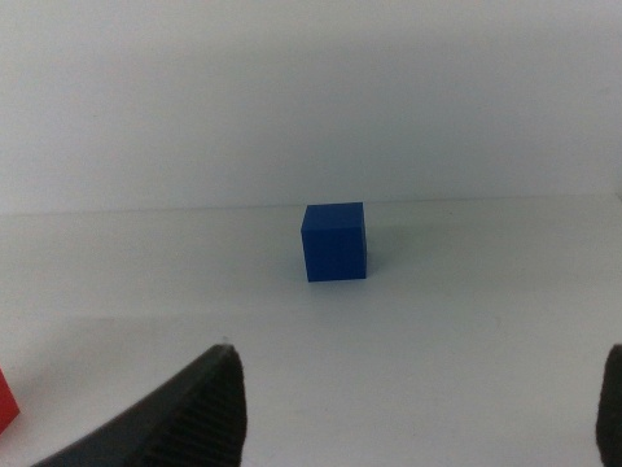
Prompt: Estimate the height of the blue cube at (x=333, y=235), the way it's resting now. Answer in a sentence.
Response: It's 2.2 in tall.

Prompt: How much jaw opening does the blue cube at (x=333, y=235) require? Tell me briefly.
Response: Approximately 2.0 in.

